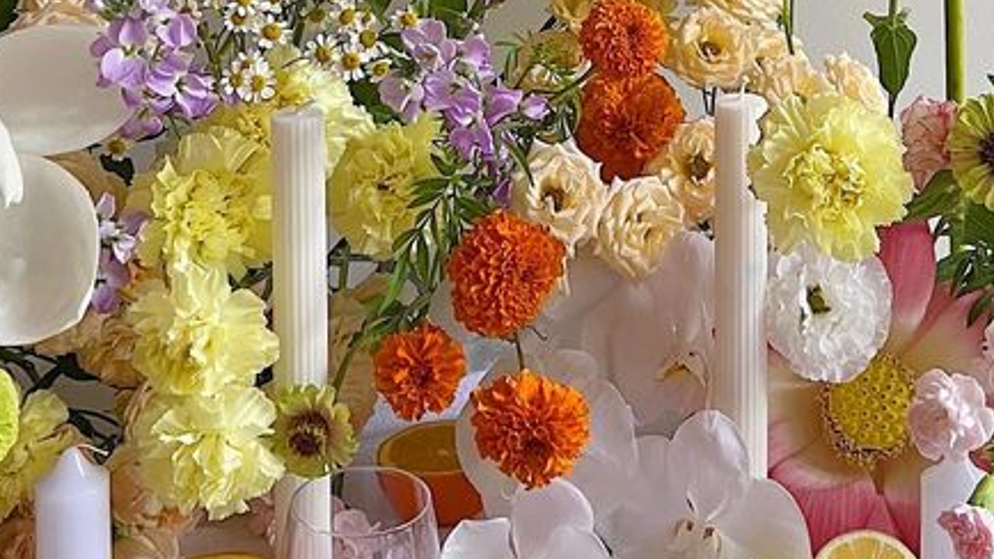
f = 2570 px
<question>Is the white candlestick at pixel column 740, row 276 more distant from the camera than 2.7 m? Return JSON.</question>
<answer>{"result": false}</answer>
<question>Find the depth of the spot at pixel column 576, row 534. In metres, please. Return JSON.</question>
<answer>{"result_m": 1.17}</answer>
<question>Compute the depth of the spot at pixel column 814, row 292 in camera coordinates. In metres, please. Return JSON.</question>
<answer>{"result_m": 1.22}</answer>
<question>How far do you reckon the white candlestick at pixel column 740, row 276 is from the spot at pixel column 814, row 292, in metres? Return JSON.</question>
<answer>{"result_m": 0.04}</answer>
<question>What's the depth of the spot at pixel column 12, row 225 in this frame, in metres? Return JSON.</question>
<answer>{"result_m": 1.14}</answer>
